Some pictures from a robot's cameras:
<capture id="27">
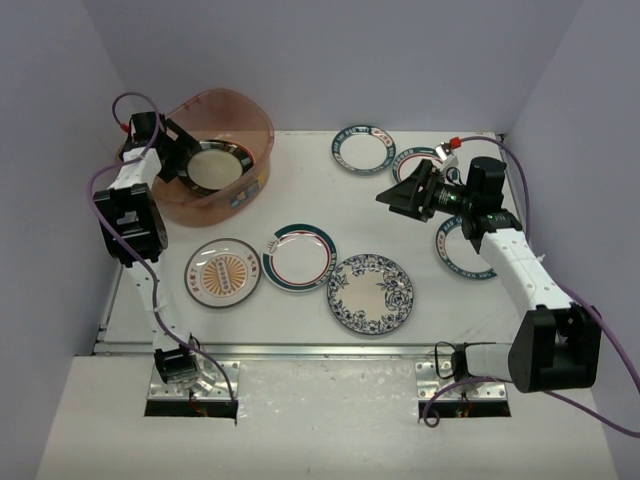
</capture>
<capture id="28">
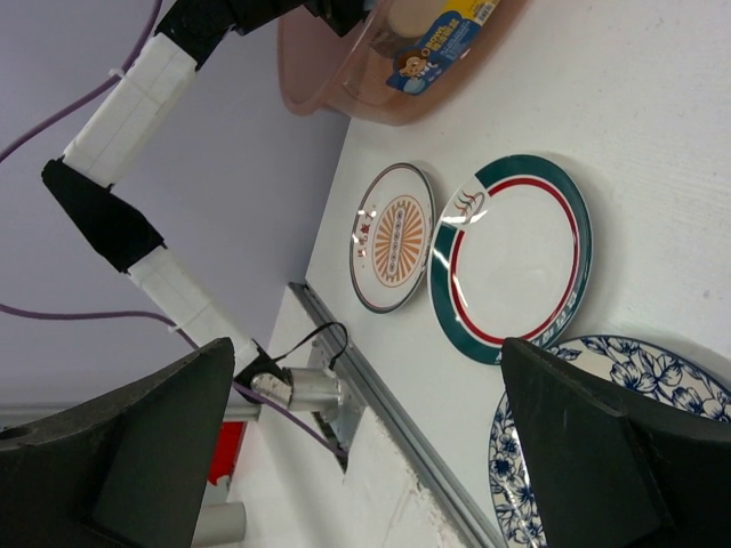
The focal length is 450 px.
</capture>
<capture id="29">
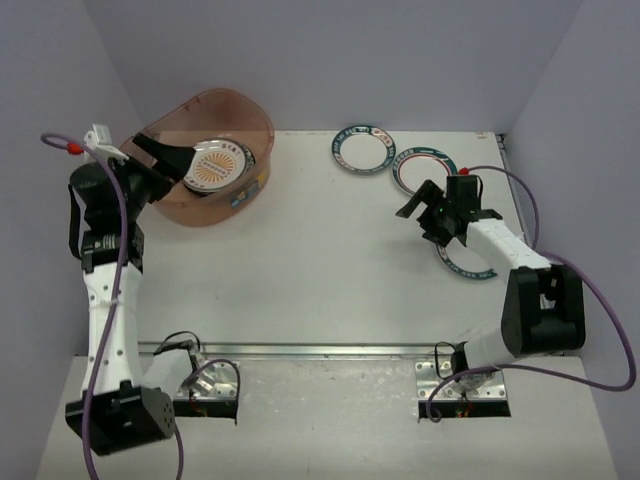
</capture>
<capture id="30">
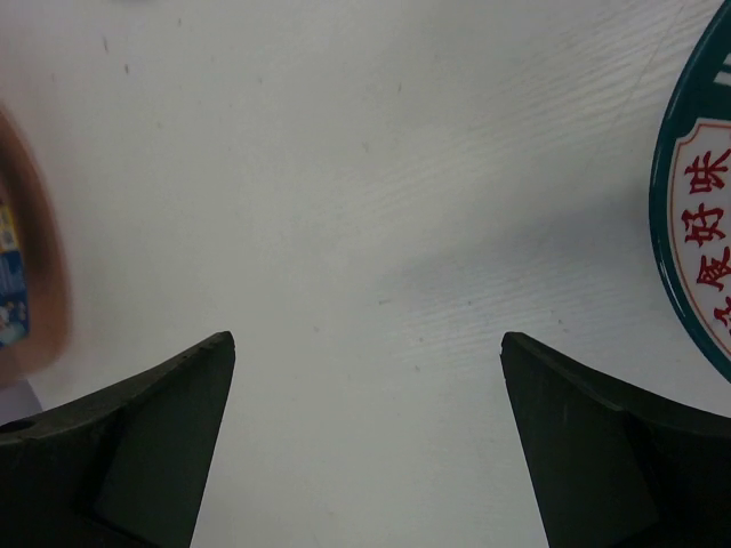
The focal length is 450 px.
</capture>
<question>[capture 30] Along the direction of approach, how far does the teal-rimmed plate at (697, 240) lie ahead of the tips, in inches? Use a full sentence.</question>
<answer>The forward offset of the teal-rimmed plate at (697, 240) from the gripper's fingertips along the approach axis is 1.2 inches.</answer>
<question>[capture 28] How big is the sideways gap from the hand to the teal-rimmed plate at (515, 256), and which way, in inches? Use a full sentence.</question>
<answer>Lining my fingers up with the teal-rimmed plate at (515, 256) takes a sideways move of 5.6 inches right.</answer>
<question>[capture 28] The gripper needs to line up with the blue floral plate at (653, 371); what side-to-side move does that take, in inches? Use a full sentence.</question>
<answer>The off-center distance of the blue floral plate at (653, 371) from the gripper centerline is 7.5 inches right.</answer>
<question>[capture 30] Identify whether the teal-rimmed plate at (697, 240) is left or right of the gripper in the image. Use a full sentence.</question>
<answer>The teal-rimmed plate at (697, 240) lies to the gripper's right.</answer>
